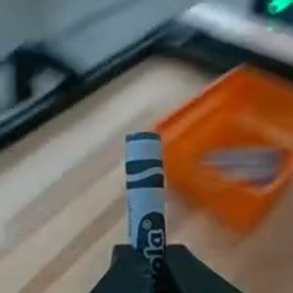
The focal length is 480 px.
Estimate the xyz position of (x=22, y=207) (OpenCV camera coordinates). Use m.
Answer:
(-0.106, 0.052, 0.396)

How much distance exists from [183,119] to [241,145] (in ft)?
0.268

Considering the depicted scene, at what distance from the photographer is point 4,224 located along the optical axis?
37.8cm

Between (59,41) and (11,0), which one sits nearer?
(59,41)

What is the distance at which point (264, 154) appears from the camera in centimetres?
46.7

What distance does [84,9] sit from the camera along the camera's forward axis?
2.821 meters

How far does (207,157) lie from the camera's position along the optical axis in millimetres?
461

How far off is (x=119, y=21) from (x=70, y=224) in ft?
8.085

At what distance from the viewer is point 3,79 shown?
2166 mm

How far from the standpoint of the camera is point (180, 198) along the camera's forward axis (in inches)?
16.55

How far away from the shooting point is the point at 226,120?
504mm

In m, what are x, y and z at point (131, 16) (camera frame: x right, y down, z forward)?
(-0.094, -0.731, 2.770)

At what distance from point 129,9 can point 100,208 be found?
2.598 meters

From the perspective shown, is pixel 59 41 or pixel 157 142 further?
pixel 59 41

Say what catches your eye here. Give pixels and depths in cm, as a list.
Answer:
- grey crayon [144, 199]: 10.4 cm
- orange basket [252, 136]: 49.8 cm

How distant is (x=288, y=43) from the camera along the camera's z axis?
65.0 centimetres

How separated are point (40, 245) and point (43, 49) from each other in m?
0.236

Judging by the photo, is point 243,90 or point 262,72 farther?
point 262,72
